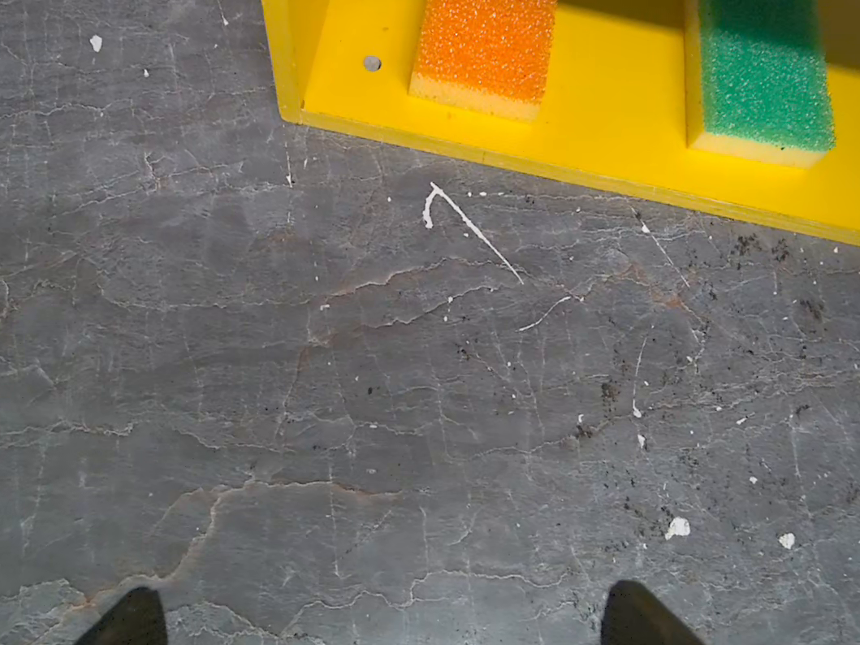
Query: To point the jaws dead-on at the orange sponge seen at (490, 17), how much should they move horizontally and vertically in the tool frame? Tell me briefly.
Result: 5.9 centimetres right and 9.0 centimetres up should do it.
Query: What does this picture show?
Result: A worn grey stone-patterned surface with white marks and dark specks is seen from above, with an orange sponge and a green sponge on a yellow shelf or tray at the top and two dark gripper tips at the bottom.
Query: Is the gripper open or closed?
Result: The gripper is open, with its two tips well apart.
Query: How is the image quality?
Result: The scene is evenly lit and mostly clear, though the gripper tips at the bottom edge look blurry.
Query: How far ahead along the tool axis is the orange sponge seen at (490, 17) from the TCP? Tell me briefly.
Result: The orange sponge seen at (490, 17) is 26.1 centimetres ahead.
